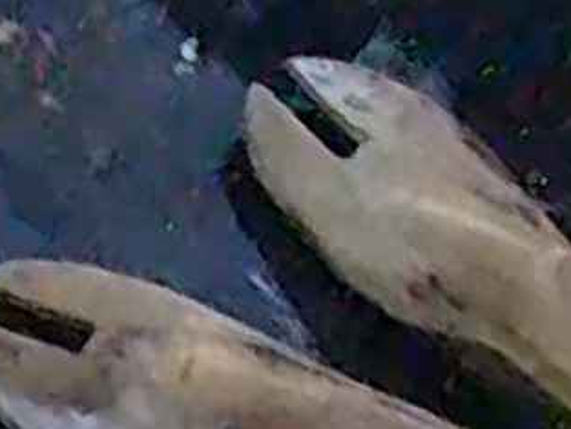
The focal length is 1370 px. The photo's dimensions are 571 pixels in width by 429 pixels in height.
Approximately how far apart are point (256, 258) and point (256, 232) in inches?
0.42

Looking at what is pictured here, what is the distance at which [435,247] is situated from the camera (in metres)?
0.504

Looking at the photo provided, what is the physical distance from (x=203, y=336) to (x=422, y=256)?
3.36 inches

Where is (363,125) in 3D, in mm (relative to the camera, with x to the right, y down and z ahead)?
(31, -36, 556)

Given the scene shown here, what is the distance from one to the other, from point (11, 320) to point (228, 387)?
4.21 inches

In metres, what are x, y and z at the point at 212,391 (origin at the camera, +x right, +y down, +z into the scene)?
(-0.025, 0.061, 0.473)

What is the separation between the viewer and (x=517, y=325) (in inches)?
19.44

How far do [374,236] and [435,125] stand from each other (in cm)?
6.1

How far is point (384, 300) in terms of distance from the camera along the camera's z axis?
1.772 feet

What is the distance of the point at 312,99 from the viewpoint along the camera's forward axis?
1.852 ft

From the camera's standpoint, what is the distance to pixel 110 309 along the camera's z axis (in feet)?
1.717

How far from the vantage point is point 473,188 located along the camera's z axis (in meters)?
0.519

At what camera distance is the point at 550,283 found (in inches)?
18.74

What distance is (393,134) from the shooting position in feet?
1.800

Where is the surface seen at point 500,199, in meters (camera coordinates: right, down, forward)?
(0.080, -0.005, 0.520)

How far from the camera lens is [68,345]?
1.710 ft

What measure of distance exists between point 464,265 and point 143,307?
0.122 m
